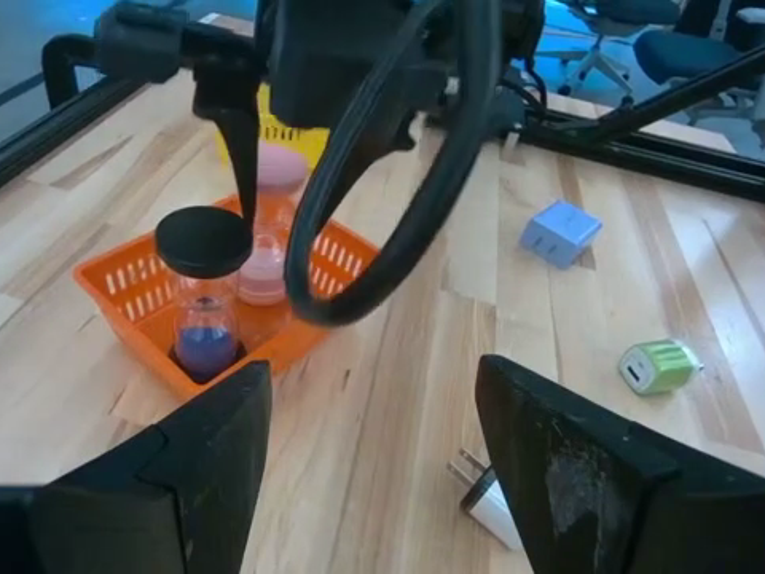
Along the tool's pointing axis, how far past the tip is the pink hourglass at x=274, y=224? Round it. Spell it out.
Twenty-three centimetres
